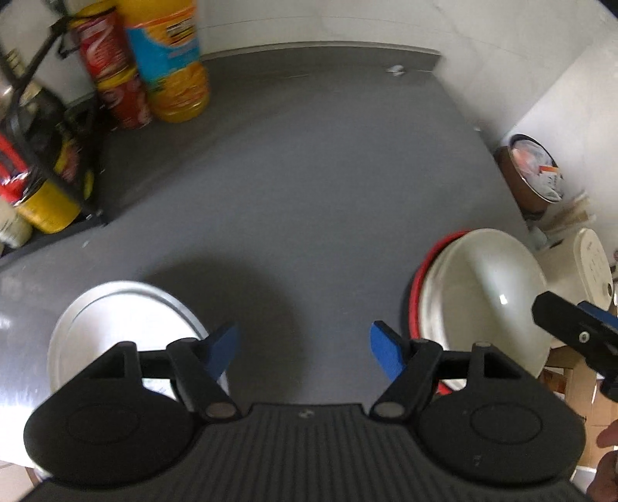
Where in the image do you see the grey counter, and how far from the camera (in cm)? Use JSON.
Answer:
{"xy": [309, 192], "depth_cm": 32.9}

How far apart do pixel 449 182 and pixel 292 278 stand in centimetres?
26.3

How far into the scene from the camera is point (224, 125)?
345 millimetres

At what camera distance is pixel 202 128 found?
340mm

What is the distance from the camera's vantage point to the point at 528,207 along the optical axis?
61.1 centimetres

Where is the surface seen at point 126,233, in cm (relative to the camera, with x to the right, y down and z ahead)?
(-20.7, -2.9, 28.8)

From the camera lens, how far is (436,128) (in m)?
0.395

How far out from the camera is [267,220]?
0.313m

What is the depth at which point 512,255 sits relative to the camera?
0.235 m

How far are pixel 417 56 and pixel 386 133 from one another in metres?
0.217

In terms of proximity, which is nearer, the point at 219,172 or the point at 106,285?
the point at 106,285

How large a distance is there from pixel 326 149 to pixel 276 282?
18.2 cm

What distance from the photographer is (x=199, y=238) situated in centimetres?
29.8

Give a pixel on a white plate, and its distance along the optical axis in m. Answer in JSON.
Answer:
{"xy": [123, 320], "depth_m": 0.246}

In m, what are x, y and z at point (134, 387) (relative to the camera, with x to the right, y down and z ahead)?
(-0.045, 0.034, 0.061)

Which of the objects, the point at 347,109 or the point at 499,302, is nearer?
the point at 499,302

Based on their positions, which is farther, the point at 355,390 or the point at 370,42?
the point at 370,42

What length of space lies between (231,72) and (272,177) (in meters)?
0.198

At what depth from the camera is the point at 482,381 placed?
64mm
